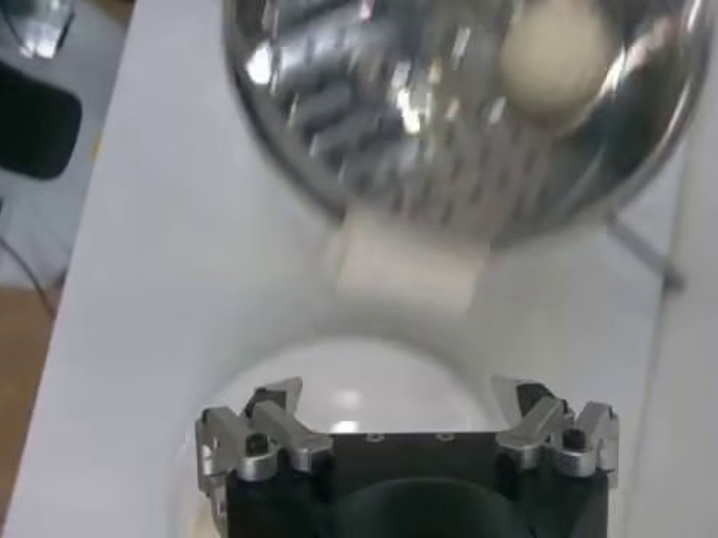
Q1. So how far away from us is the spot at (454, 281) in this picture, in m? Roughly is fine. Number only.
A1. 0.27

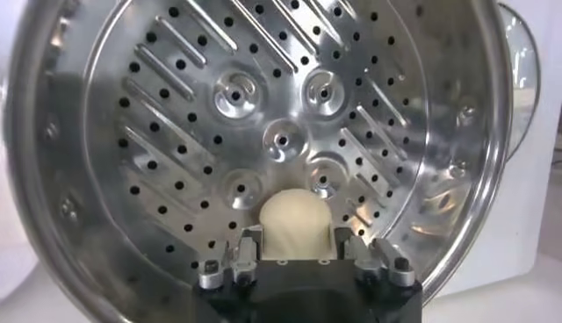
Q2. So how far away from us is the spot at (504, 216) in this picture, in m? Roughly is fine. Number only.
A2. 0.54

